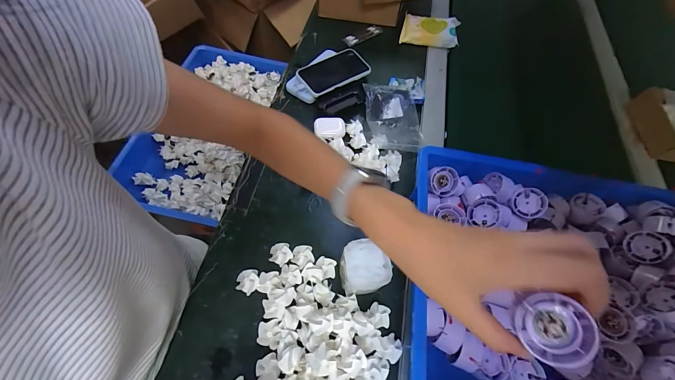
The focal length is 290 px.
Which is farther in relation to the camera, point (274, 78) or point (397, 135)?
point (274, 78)

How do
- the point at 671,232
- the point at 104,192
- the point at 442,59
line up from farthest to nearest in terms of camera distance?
the point at 442,59
the point at 671,232
the point at 104,192

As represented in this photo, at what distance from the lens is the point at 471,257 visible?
0.665 ft

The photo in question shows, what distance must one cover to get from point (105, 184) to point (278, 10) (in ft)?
4.05

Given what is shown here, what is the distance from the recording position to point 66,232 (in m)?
0.20

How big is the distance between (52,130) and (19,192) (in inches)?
1.85

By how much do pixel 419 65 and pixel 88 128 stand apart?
2.191 feet

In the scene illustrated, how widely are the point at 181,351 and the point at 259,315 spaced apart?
0.10m

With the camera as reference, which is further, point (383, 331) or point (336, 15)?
point (336, 15)

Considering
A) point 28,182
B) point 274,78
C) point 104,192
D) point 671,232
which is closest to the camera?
point 28,182

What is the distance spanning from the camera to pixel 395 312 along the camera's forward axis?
1.344ft

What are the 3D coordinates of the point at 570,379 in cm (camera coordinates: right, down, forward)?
(30.0, 24.5, 37.3)

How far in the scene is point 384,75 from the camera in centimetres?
67.8

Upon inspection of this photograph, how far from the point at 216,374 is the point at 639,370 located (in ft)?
1.74

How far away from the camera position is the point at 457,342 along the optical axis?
1.194 ft

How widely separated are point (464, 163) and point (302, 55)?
44.3 cm

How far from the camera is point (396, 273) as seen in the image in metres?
0.43

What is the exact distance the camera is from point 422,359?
1.118 feet

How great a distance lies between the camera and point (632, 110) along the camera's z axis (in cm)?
67.6

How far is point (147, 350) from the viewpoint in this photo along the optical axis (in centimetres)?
33.8

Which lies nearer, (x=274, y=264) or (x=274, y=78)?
(x=274, y=264)

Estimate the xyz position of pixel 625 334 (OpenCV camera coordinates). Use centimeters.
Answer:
(34.6, 17.3, 34.7)

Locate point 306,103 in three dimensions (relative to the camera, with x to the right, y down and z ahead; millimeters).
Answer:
(-64, -177, 593)
